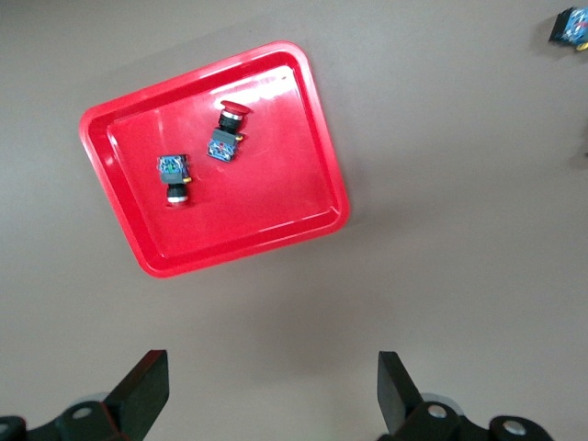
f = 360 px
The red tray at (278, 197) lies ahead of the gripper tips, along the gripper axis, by 37.4 centimeters.
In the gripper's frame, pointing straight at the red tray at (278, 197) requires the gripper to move up.
